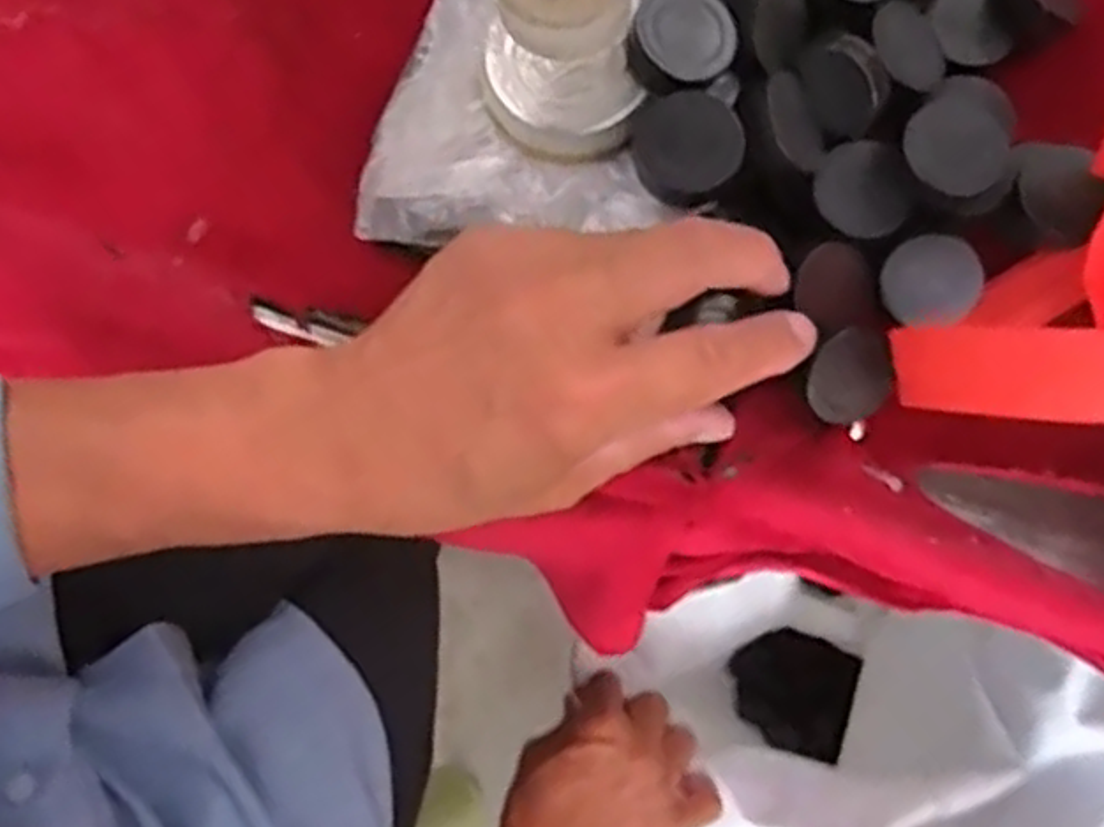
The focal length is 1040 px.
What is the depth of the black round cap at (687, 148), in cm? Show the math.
Opposite edges: (687, 89), (687, 208)
True span ≈ 3.7 cm
Apparent span = 208 - 89 = 119 px
Distance from the camera = focal length * true span / apparent span = 1040 * 3.7 / 119 = 32.3 cm
